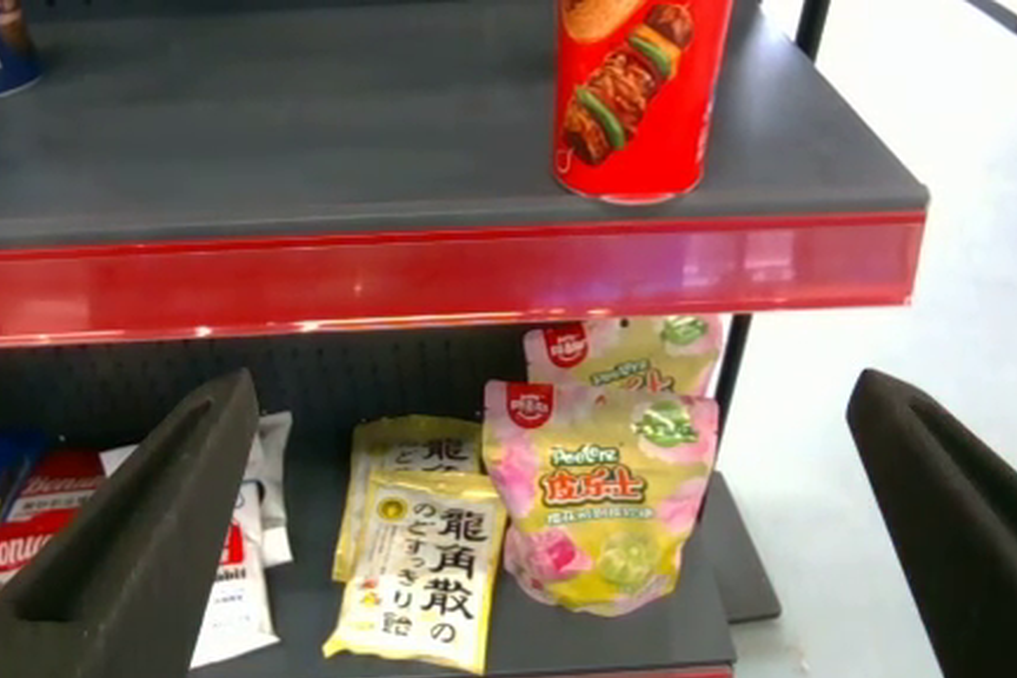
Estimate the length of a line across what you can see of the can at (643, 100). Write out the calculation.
True size ≈ 6.1 cm
Edges: (555, 97), (713, 103)
Apparent size = √((713 - 555)² + (103 - 97)²) = 158 px
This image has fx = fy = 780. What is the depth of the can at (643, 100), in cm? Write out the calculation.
Depth = focal length × true size / apparent size = 780 × 6.1 / 158 = 30.1 cm
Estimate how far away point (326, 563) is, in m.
0.71
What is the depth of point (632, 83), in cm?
28.7
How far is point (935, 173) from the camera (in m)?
2.30
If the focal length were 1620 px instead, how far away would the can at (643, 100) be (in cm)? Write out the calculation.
Depth = focal length × true size / apparent size = 1620 × 6.1 / 158 = 62.5 cm
